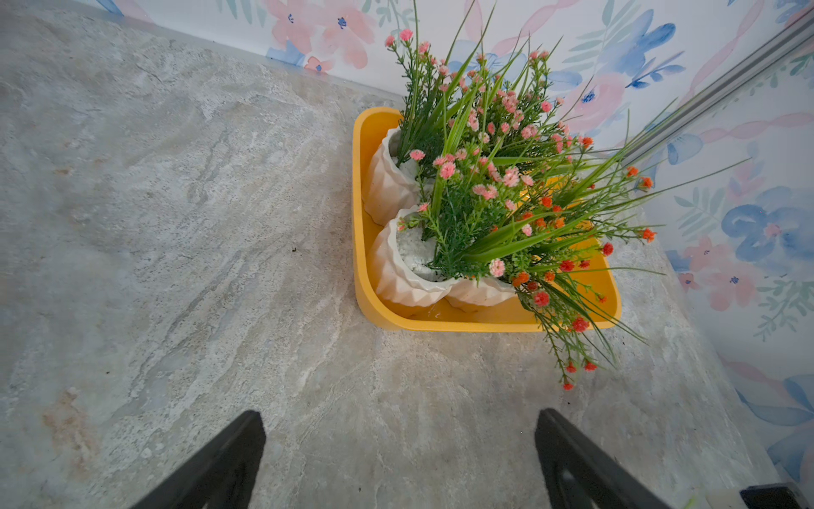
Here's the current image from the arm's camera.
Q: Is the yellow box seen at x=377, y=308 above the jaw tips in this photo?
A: Yes.
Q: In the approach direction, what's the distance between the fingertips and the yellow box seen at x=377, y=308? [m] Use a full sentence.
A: Depth-wise, along the approach, the yellow box seen at x=377, y=308 lies in front of the fingers by 0.129 metres.
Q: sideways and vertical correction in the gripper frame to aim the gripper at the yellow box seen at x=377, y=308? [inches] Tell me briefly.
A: Move the gripper 0.8 inches left and 2.0 inches down.
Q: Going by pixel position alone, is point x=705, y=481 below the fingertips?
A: Yes.
